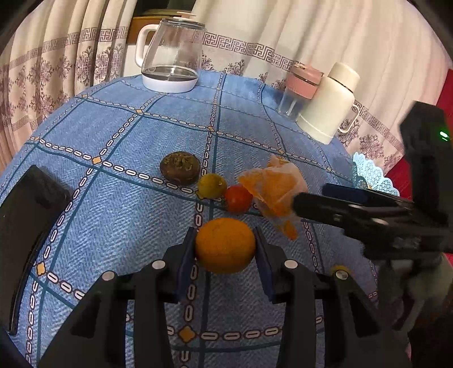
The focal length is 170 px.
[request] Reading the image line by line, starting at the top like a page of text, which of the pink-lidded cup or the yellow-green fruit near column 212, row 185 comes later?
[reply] the yellow-green fruit
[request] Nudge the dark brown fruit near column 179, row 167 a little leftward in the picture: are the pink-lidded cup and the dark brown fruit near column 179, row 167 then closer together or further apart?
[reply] further apart
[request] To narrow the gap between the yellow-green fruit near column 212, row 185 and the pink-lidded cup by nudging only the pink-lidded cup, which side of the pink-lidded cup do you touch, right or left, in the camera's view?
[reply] right
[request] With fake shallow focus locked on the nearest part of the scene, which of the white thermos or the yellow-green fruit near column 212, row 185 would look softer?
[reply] the white thermos
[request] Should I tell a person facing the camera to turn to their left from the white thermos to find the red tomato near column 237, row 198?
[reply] no
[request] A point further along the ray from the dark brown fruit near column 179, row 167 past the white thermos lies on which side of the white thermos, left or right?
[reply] right
